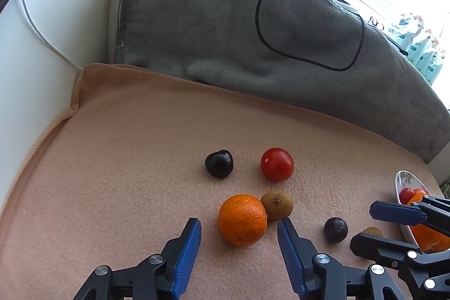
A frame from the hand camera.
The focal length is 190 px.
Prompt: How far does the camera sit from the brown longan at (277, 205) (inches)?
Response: 5.7 in

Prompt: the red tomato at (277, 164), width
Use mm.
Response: 33 mm

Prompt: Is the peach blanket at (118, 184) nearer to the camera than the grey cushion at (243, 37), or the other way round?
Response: the peach blanket

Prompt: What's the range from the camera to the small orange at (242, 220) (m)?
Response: 0.118 m

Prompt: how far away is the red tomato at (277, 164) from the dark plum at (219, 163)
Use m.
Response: 0.052 m

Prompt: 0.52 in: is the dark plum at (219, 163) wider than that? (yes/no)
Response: yes

